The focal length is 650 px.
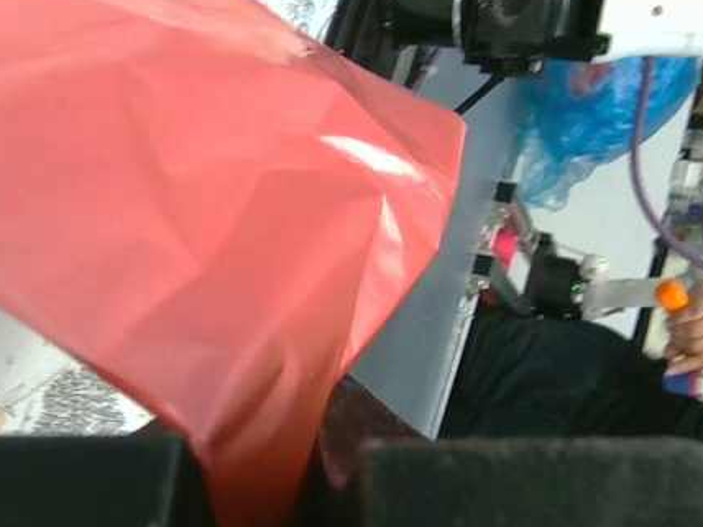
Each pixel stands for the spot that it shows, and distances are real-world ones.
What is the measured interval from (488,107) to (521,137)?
128mm

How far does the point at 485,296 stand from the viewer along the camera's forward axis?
1046 millimetres

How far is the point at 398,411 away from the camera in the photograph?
29.59 inches

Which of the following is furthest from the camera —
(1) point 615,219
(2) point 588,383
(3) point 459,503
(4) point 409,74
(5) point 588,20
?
(1) point 615,219

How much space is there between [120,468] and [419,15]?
471mm

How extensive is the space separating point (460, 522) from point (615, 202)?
1184 mm

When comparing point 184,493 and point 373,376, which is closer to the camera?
point 184,493

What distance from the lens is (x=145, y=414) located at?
1.140 feet

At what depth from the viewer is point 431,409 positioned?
0.877 meters

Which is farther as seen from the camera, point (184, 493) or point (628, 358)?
point (628, 358)

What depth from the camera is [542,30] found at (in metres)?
0.409

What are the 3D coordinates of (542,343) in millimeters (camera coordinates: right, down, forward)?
(299, 126, 1046)

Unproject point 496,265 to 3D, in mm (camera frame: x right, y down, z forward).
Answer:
(201, 2, 920)

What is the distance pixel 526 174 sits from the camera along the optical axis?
91.0cm

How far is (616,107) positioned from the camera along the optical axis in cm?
77.3

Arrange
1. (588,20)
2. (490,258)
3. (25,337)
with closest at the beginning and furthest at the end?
(25,337), (588,20), (490,258)

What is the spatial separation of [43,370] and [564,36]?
359 millimetres

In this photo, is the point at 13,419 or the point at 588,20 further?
the point at 588,20

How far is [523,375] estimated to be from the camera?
40.41 inches

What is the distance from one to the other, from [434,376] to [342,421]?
0.790 meters

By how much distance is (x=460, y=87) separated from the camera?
68.2 centimetres

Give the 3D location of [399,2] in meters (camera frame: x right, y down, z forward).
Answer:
(0.035, -0.188, 0.462)

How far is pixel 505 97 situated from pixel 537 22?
438 millimetres
